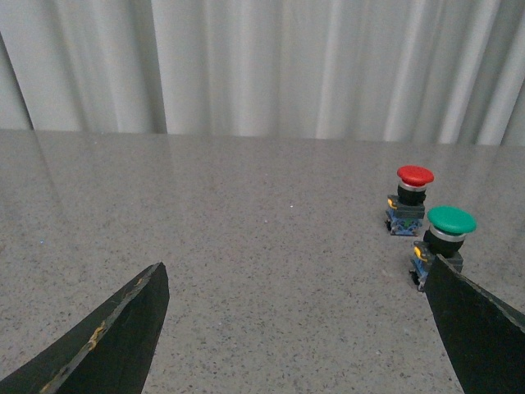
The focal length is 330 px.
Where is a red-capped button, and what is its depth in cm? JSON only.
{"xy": [414, 176], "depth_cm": 34.9}
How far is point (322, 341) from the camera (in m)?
0.26
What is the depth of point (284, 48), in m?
0.63
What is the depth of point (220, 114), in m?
0.69
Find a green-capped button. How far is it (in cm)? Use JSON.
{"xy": [449, 219], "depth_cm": 27.7}
